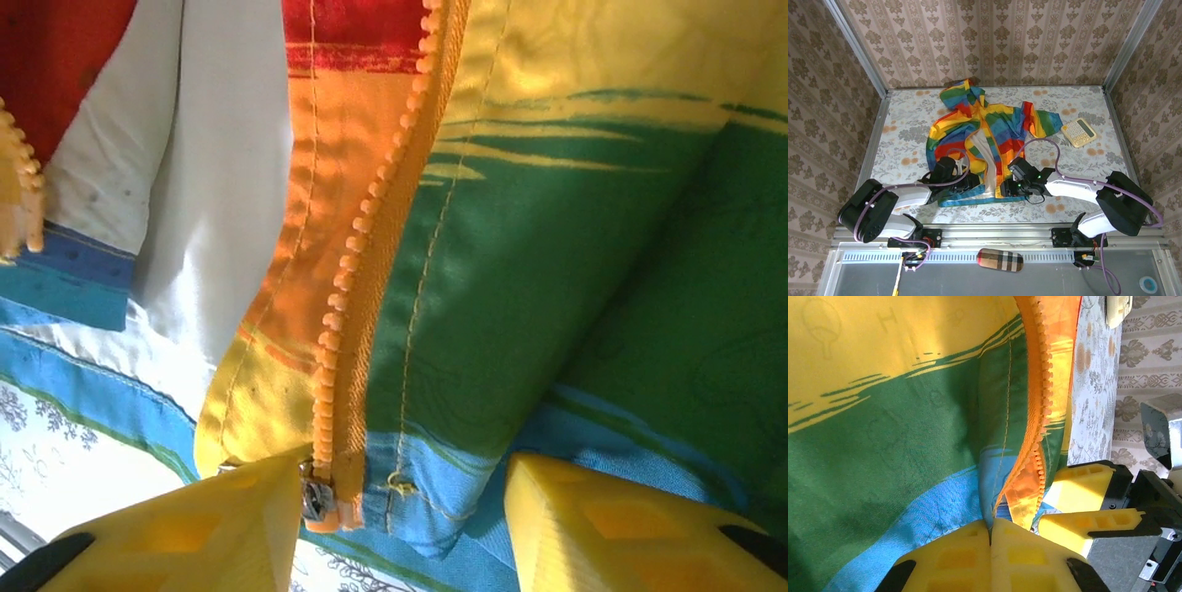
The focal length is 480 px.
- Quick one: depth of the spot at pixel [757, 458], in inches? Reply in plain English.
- From the lens, the spot at pixel [757, 458] is about 3.0in away.
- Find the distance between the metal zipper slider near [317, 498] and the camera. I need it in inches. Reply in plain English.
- Relative to the camera, the metal zipper slider near [317, 498] sits at a depth of 3.7in.
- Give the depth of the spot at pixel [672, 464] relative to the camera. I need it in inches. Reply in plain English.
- Looking through the camera, the spot at pixel [672, 464] is about 3.2in away.
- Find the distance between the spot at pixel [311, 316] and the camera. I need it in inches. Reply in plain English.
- The image puts the spot at pixel [311, 316] at a depth of 3.8in.
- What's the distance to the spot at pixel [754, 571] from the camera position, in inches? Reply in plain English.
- Measured from the camera, the spot at pixel [754, 571] is 2.2in away.
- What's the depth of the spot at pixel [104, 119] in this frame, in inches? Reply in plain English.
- Looking through the camera, the spot at pixel [104, 119] is about 4.4in away.
